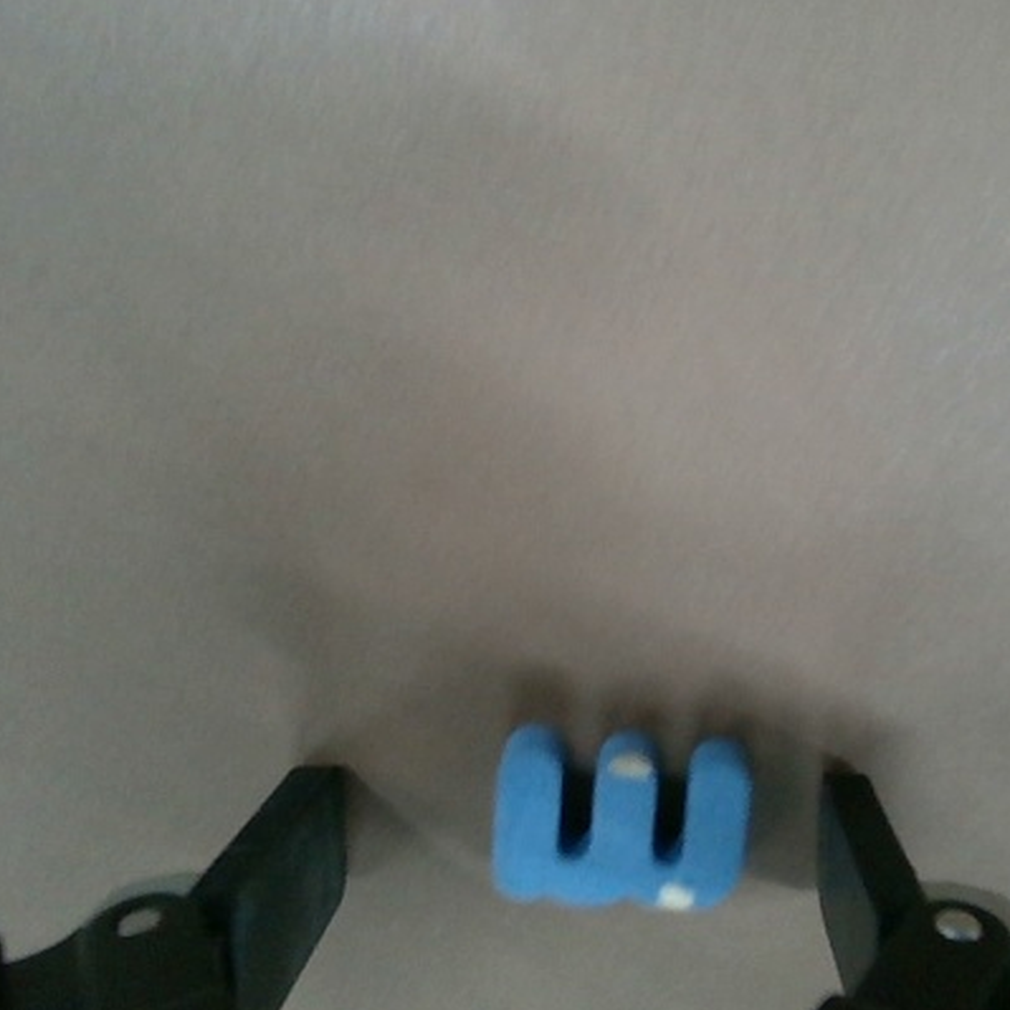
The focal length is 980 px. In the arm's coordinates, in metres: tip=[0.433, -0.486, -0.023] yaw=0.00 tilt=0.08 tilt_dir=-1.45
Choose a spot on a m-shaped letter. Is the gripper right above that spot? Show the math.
M-shaped letter: at (626, 818)
Where the gripper would land: (579, 842)
Error right in the image ≈ 0.008 m
Error up in the image ≈ 0.017 m
Image right, in the arm's axes = (cos(yaw), sin(yaw)) = (cos(0.00), sin(0.00)) = (1.000, 0.000)
Image up, in the arm's axes = (-sin(yaw), cos(yaw)) = (0.000, 1.000)
Move = error right · image right + error up · image up = 0.008 · (1.000, 0.000) + 0.017 · (0.000, 1.000) = (0.008, 0.017) m
Target = tip + move = (0.433, -0.486) + (0.008, 0.017) = (0.441, -0.469) m
Length of the move = √(0.008² + 0.017²) = 0.019 m
Lined up (within 0.02 m)? 0.019 < 0.02, so yes
